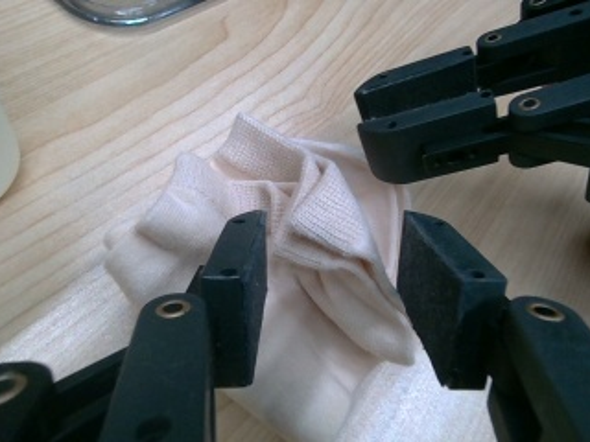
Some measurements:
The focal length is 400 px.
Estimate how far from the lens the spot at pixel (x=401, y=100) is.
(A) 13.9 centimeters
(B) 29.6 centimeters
A
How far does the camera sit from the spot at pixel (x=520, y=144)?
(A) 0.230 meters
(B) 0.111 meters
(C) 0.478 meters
B
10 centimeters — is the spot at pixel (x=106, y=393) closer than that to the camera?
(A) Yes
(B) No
A
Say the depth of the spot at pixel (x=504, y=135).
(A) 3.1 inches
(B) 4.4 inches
B
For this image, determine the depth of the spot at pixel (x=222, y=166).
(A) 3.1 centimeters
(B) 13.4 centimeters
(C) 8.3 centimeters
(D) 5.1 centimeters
B
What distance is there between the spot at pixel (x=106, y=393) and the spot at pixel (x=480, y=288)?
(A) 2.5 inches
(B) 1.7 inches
A
